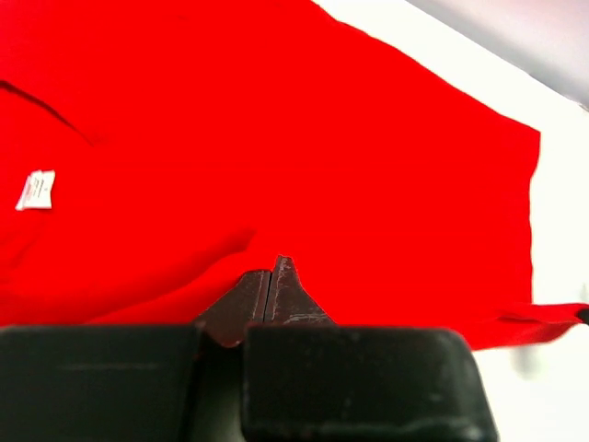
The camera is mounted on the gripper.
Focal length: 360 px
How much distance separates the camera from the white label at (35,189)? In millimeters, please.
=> about 251 mm
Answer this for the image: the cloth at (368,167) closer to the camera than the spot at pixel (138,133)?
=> no
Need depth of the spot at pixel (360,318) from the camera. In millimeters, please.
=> about 363 mm
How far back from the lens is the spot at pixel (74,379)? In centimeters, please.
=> about 3.2 cm
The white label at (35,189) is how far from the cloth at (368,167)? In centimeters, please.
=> about 29.7 cm
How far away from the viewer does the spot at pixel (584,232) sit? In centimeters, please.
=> about 56.0 cm
